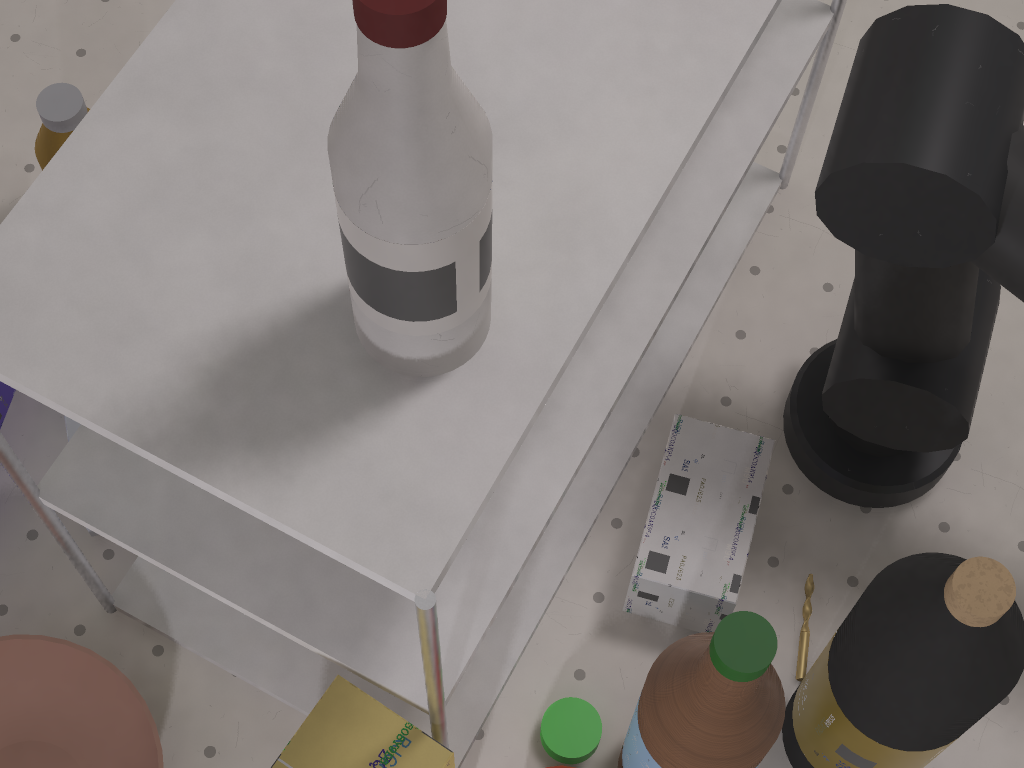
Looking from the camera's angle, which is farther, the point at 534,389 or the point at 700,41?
the point at 700,41

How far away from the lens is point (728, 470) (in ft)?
3.442

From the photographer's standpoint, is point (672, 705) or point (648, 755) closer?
point (672, 705)

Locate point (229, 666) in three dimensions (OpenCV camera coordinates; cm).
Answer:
(-18.2, 18.2, 105.6)

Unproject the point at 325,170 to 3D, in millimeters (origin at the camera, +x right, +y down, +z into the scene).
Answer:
(-85, -98, 751)

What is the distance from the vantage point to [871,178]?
0.799 meters

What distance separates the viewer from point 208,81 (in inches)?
30.31

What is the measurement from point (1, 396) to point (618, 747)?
480 mm

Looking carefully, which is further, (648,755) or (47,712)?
(47,712)

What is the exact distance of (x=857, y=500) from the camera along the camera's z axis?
1110mm

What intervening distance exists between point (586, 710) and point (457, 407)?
1.306 feet

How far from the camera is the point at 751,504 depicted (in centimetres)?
104.0

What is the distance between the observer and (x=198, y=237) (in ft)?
2.411

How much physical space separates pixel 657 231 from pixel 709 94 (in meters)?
0.202

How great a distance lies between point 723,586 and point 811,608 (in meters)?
0.100

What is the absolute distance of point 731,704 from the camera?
81.7 centimetres

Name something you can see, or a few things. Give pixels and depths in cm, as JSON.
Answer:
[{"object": "cap", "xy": [571, 730], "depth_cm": 103.5}]

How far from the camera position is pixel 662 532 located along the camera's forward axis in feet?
3.382
